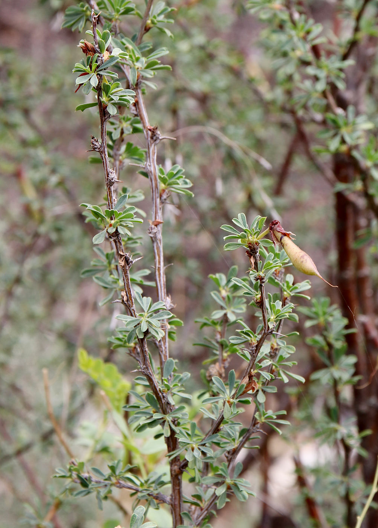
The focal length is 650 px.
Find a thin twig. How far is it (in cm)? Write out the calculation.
Pixel: (51, 415)
Opposite edges: (42, 368), (69, 457)
Size in pixels = sqrt((69 - 42)^2 + (457 - 368)^2) = 93 px
Physical size ≈ 5.1 cm
Depth = focal length * physical size / size in pixels = 650 * 5.1 / 93 = 35.6 cm
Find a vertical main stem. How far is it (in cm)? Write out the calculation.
Pixel: (156, 215)
Opposite edges: (137, 86), (162, 367)
Size in pixels = sqrt((162 - 137)^2 + (367 - 86)^2) = 282 px
Physical size ≈ 11.8 cm
Depth = focal length * physical size / size in pixels = 650 * 11.8 / 282 = 27.2 cm
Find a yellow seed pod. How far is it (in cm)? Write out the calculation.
Pixel: (294, 251)
Opposite edges: (270, 224), (332, 287)
Size in pixels = sqrt((332 - 270)^2 + (287 - 224)^2) = 88 px
Physical size ≈ 3.2 cm
Depth = focal length * physical size / size in pixels = 650 * 3.2 / 88 = 23.6 cm
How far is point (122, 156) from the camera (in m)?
0.297
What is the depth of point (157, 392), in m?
0.258
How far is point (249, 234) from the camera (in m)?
0.239
